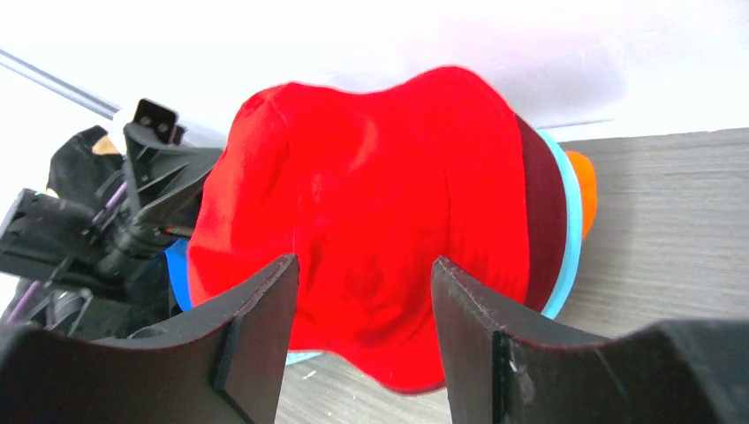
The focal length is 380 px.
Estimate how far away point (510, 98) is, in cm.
41.1
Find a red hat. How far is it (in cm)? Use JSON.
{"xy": [365, 181], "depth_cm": 17.8}
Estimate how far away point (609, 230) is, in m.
0.346
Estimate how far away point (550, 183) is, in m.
0.217
